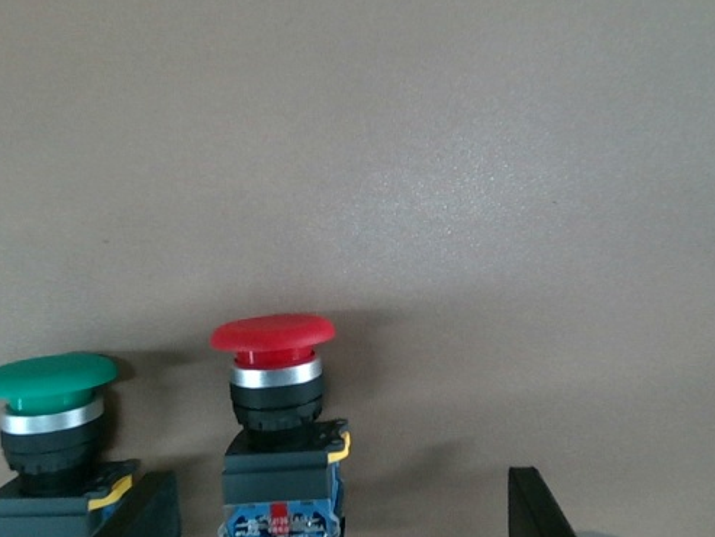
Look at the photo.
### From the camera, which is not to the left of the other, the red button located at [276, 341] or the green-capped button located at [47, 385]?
the red button

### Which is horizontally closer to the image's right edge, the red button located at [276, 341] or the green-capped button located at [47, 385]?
the red button

